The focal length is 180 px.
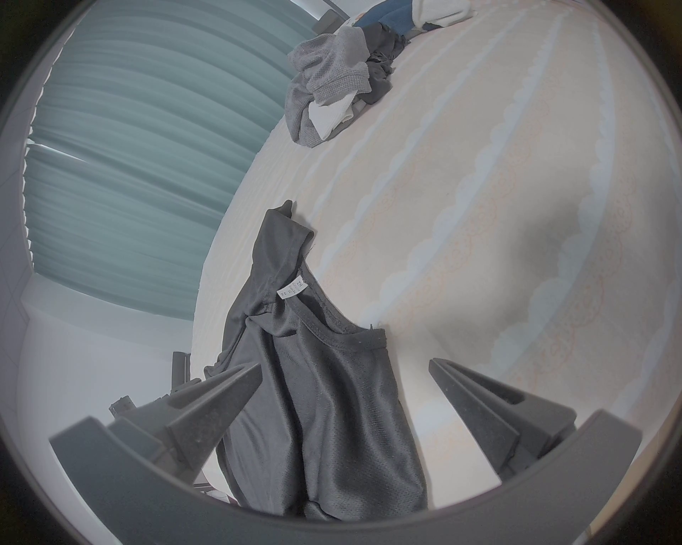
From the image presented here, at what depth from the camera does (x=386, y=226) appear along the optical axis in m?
0.139

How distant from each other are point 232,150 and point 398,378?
1.596 m

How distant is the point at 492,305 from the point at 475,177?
0.270ft

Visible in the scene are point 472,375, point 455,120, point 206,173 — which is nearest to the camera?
point 472,375

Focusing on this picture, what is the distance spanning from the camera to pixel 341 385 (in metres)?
0.120

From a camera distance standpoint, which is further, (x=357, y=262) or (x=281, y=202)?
(x=281, y=202)

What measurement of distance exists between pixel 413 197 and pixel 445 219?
0.034 m

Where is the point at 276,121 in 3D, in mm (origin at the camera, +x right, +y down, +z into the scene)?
(-463, -1093, 1052)

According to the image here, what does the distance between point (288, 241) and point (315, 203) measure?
0.061 meters

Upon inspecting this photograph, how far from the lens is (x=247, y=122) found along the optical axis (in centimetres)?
97.7

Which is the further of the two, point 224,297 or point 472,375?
point 224,297

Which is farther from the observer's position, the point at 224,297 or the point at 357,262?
the point at 224,297

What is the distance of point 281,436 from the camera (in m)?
0.150

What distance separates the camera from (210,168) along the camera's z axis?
3.551 feet

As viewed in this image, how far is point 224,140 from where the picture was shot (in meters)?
0.997

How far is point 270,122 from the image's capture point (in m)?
1.041

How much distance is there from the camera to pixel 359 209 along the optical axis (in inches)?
6.49

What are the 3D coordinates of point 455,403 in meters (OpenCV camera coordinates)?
(0.052, 0.059, 0.063)

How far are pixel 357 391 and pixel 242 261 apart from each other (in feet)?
1.207

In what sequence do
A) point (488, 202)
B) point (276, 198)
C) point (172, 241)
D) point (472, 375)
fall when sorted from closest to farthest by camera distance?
point (472, 375) < point (488, 202) < point (276, 198) < point (172, 241)

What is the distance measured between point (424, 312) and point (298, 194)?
0.814 ft

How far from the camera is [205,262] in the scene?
3.836ft

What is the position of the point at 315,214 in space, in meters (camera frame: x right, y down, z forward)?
(-0.029, -0.070, 0.214)
